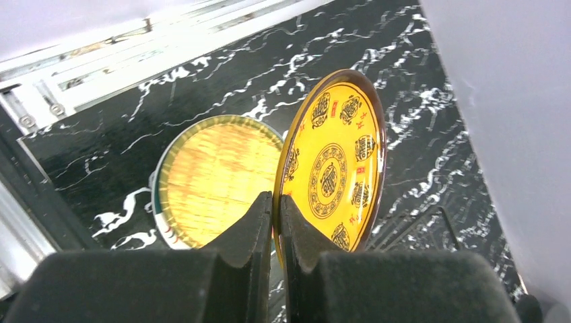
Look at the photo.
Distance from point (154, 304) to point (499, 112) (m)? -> 0.747m.
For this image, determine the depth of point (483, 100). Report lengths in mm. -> 609mm.
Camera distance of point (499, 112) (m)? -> 0.598m.
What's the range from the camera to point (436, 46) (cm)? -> 61.8cm.
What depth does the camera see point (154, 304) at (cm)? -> 3.0cm.
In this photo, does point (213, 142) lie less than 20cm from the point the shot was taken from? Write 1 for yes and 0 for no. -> 0
